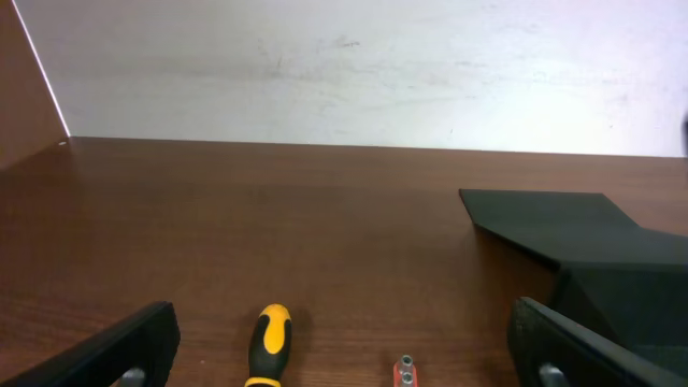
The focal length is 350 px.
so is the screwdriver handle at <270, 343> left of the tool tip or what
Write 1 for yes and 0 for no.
1
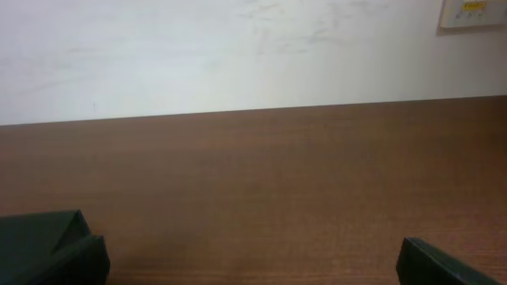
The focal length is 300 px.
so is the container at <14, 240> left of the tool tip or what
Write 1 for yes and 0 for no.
1
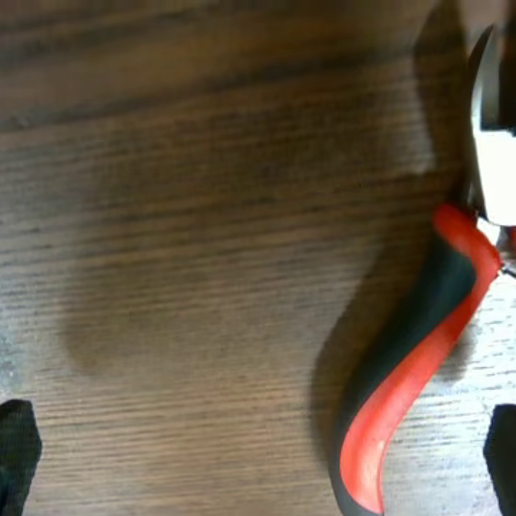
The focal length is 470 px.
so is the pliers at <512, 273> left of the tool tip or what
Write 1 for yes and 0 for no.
0
